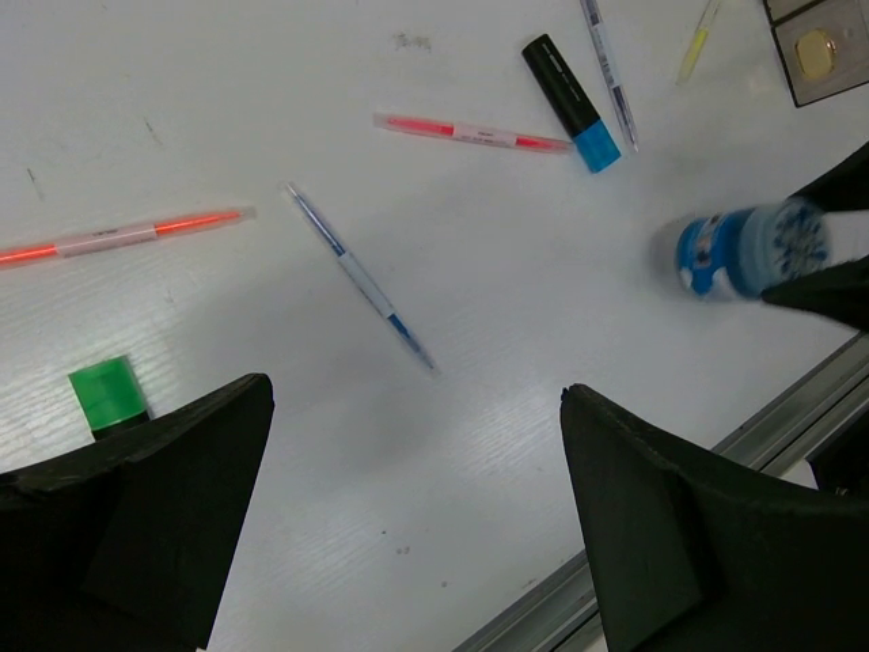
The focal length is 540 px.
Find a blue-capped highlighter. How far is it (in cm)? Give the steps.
Position in the image: (570, 84)
Opposite edges: (533, 41), (608, 166)
Size in the image = √((608 - 533)² + (166 - 41)²) = 146 px
Physical size ≈ 10.4 cm
Depth = focal length × physical size / size in the image = 540 × 10.4 / 146 = 38.5 cm
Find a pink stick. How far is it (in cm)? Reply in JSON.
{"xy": [474, 133], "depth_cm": 36.6}
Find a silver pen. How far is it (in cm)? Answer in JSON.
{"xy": [360, 279], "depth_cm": 33.6}
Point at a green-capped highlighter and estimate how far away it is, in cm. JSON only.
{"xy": [107, 391], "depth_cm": 27.5}
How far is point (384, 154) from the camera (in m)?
0.346
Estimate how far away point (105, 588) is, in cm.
7.7
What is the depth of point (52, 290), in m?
0.277
